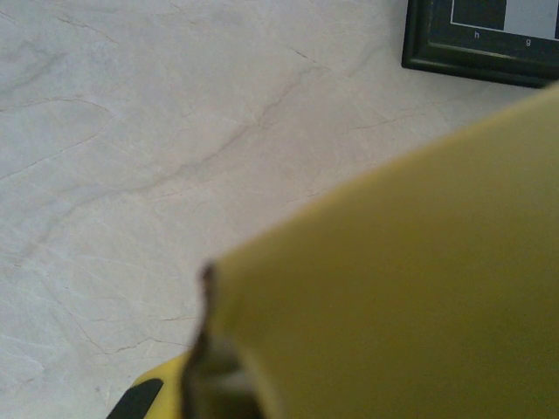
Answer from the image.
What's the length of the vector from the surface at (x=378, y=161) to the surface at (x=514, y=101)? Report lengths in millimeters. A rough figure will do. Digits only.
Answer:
132
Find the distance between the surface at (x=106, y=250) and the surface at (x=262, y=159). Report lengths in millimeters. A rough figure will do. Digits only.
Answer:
142
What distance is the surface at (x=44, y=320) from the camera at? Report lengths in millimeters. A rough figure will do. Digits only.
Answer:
262
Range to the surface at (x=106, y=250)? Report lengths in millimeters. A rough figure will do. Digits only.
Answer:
266
